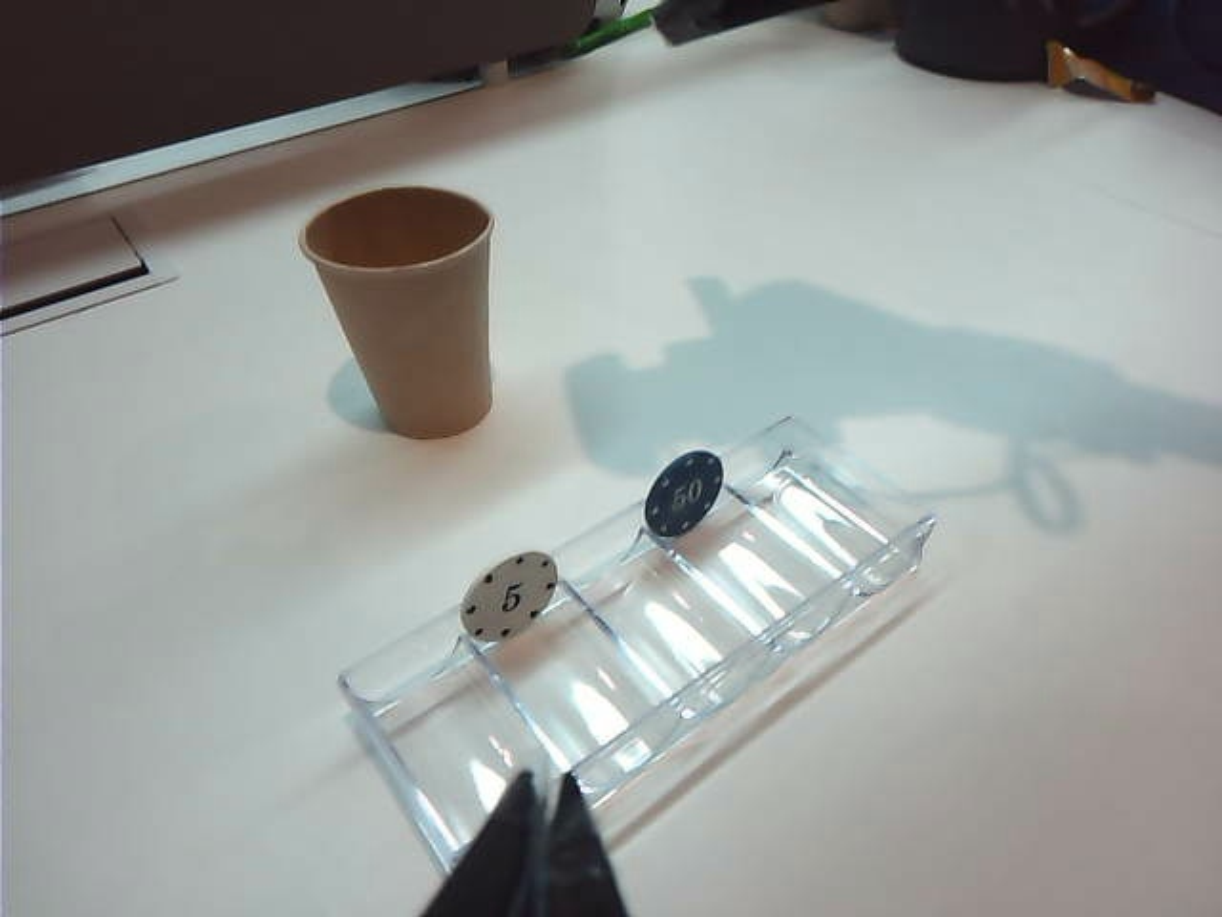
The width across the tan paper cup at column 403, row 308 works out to 6 centimeters.
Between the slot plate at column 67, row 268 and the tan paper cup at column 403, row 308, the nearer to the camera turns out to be the tan paper cup.
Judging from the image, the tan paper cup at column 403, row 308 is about 11 centimeters long.
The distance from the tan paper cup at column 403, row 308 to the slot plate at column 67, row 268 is 30 centimeters.
